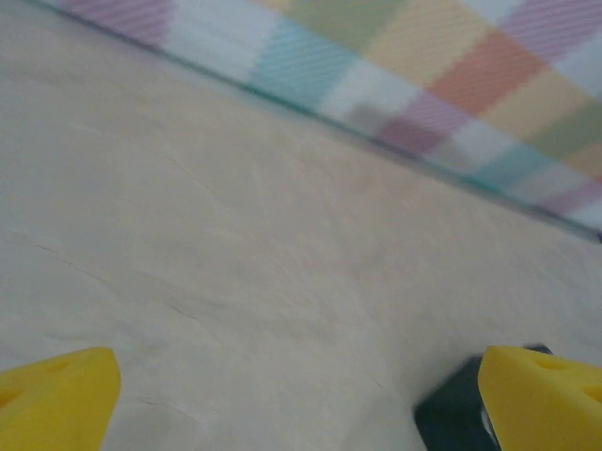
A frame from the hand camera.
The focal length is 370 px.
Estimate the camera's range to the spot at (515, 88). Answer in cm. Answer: 40.2 cm.
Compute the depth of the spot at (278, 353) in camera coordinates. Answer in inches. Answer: 11.5 in.
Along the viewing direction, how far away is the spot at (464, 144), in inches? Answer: 19.1 in.
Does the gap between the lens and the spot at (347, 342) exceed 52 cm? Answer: No.
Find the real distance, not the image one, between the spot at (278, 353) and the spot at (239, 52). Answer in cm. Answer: 28.6 cm.
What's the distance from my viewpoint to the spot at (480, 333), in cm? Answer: 42.0 cm.
